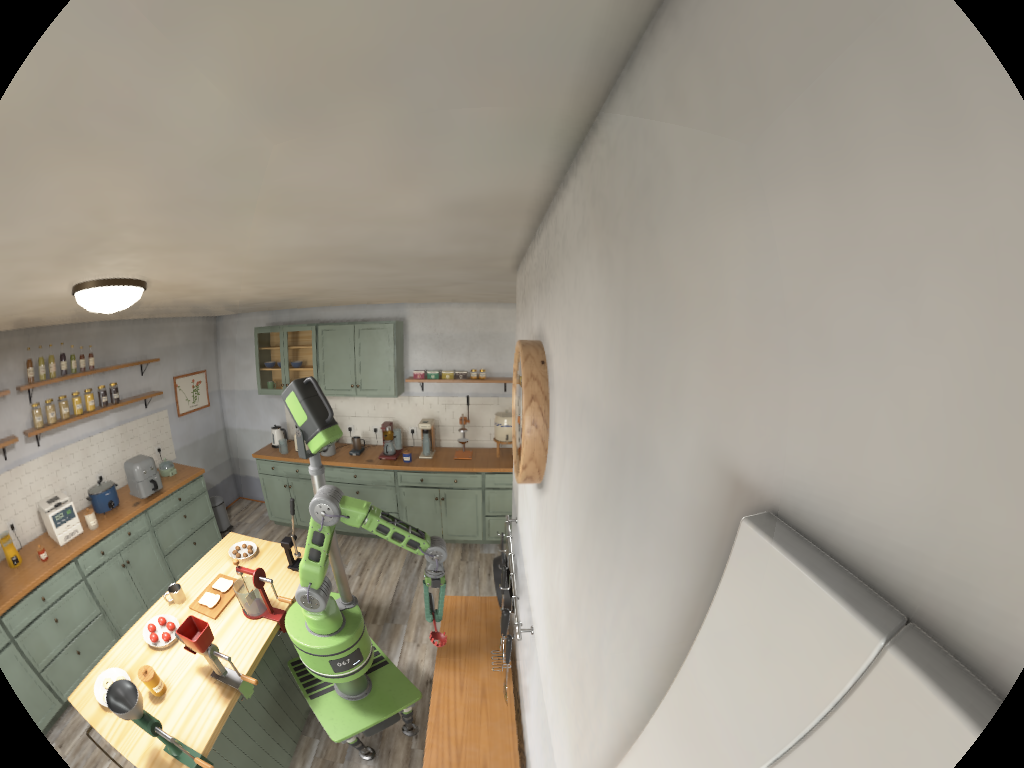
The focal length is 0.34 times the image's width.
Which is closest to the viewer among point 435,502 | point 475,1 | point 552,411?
point 475,1

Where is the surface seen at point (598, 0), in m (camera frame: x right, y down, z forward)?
(0.055, -0.243, 0.123)

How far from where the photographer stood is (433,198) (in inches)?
21.06

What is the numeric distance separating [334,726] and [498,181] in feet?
6.642

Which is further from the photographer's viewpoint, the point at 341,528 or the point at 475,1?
the point at 341,528

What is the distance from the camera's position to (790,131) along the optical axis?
72mm

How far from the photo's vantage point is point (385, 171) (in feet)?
1.339

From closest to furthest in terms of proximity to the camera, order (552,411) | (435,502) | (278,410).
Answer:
(552,411), (435,502), (278,410)

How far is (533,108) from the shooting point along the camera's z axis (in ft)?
0.889

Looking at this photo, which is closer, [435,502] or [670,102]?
[670,102]

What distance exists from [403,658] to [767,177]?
9.044ft

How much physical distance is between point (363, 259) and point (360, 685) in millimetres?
1823

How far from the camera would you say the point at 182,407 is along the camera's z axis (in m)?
2.642

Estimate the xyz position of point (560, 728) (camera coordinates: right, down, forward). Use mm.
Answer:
(74, 523, 350)

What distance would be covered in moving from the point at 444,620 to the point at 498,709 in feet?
1.794

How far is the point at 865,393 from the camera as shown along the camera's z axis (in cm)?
6.1

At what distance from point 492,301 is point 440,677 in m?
2.927

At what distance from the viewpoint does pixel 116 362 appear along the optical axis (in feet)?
5.578

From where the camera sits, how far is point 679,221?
6.39 inches

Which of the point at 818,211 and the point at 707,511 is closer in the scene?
the point at 818,211

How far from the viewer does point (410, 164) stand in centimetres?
39.5

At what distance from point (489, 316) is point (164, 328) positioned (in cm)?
351.9

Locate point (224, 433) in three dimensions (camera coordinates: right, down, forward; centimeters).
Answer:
(-364.2, 62.7, 340.1)
